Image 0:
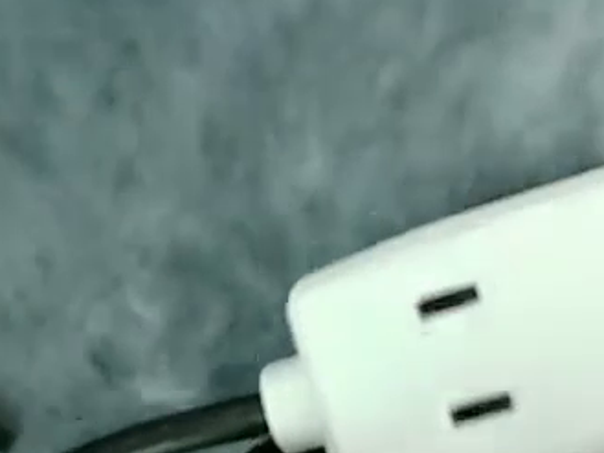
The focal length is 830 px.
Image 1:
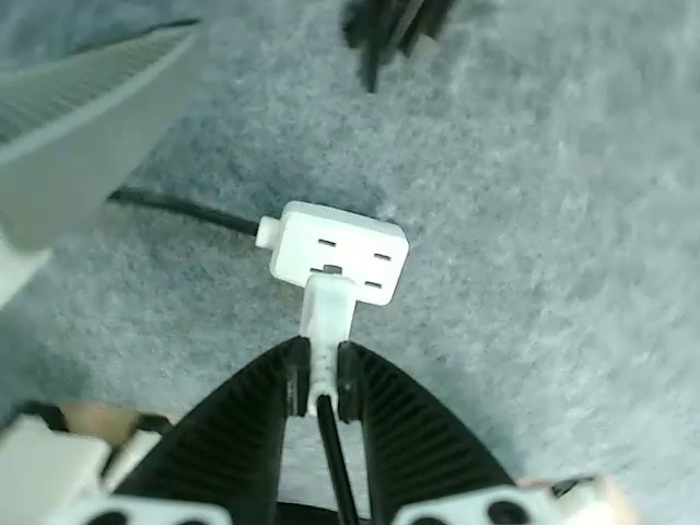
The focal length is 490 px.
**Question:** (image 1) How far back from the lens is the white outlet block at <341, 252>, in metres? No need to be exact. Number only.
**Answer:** 0.18

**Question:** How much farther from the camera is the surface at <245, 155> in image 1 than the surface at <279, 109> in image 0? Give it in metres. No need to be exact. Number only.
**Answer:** 0.09

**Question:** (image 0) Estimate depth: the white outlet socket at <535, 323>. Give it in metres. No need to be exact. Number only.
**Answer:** 0.09

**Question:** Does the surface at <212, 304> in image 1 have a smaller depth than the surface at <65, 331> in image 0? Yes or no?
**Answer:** no

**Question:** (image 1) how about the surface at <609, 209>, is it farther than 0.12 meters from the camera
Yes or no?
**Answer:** yes

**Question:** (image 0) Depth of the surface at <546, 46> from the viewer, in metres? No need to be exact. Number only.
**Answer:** 0.09

